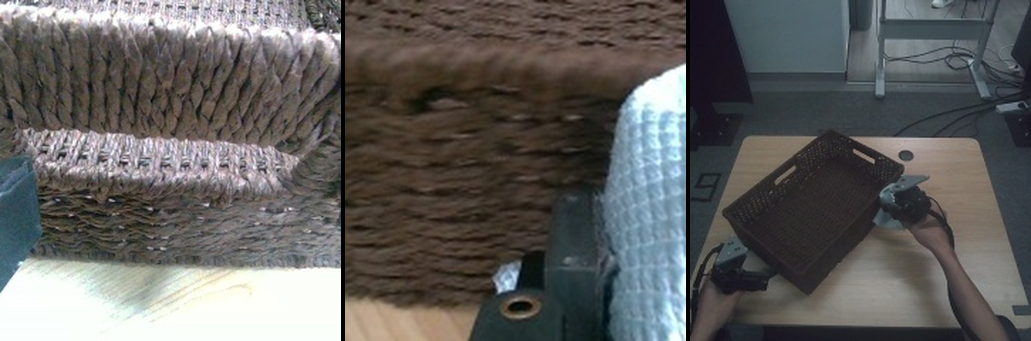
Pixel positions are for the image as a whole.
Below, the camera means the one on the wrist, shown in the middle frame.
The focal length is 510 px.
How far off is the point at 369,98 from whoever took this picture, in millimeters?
113 millimeters from the camera.
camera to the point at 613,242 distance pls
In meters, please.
Maybe 0.079 meters.
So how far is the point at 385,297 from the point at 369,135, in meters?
They're about 0.091 meters apart.
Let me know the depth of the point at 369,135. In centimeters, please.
The camera is 12.2 centimeters from the point at 369,135.
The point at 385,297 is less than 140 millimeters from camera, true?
no
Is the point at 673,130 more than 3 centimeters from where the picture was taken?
yes
